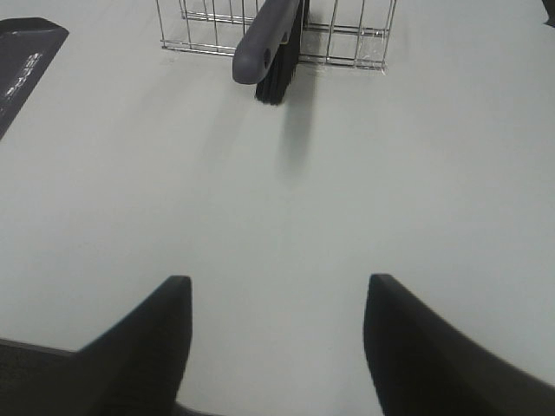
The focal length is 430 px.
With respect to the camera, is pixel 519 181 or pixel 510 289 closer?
pixel 510 289

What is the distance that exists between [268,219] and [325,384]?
0.155m

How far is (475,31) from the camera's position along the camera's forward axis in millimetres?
624

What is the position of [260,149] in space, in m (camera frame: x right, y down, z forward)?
(-0.019, -0.048, 0.474)

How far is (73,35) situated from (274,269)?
17.64 inches

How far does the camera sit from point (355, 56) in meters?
0.580

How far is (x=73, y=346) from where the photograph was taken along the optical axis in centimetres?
34.1

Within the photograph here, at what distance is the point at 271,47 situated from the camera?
369 mm

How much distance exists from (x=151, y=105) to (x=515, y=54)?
48.4 centimetres

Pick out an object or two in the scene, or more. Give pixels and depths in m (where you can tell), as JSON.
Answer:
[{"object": "dustpan", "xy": [26, 52], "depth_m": 0.570}, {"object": "wire rack", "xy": [350, 35]}, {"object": "brush", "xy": [264, 42], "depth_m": 0.363}]

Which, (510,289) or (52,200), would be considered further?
(52,200)

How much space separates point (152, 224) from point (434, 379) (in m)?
0.365

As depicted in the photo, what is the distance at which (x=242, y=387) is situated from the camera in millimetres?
324

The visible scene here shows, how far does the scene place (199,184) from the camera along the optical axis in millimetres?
442

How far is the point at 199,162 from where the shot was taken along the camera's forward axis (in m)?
0.461

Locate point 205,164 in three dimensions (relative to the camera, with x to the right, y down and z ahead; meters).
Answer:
(-0.077, -0.031, 0.459)

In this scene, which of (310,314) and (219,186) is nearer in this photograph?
(310,314)

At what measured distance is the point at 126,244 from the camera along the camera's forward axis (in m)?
0.397
